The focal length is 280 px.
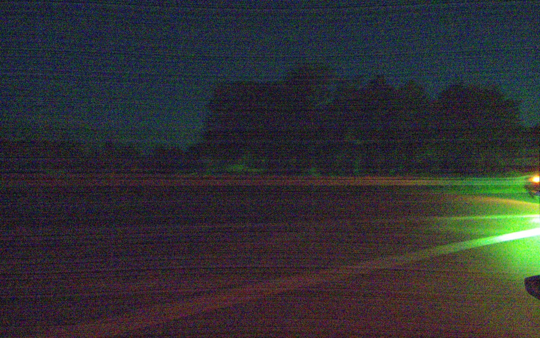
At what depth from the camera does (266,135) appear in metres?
32.2

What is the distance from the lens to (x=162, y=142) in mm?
36299

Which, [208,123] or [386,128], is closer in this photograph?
[208,123]

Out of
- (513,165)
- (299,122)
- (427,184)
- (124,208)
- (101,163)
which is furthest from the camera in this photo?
(101,163)

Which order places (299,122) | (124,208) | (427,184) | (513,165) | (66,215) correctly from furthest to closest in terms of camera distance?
(513,165)
(299,122)
(427,184)
(124,208)
(66,215)

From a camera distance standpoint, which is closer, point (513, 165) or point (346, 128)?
point (346, 128)

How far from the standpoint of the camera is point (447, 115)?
1764 inches

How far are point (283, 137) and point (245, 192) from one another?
18.3 meters

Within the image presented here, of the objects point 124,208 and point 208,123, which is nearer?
point 124,208

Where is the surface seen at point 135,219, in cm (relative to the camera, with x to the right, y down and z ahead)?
(-351, 120, 710)

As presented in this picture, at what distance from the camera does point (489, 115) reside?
39279mm

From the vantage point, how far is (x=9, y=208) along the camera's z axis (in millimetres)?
8206

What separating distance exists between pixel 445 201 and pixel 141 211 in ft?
42.5

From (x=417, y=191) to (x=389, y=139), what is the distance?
78.3 feet

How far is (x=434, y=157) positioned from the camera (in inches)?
1525

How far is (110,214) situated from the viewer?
746cm

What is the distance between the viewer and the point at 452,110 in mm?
42967

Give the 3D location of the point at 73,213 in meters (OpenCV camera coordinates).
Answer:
(-5.56, 1.13, 7.74)

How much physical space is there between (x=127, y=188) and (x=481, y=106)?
144ft

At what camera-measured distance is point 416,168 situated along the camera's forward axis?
4453 centimetres

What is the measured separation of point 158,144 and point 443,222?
1362 inches

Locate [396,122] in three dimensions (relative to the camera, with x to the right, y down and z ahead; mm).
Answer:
(17083, -6352, 38067)

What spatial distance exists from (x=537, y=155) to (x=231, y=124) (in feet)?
188
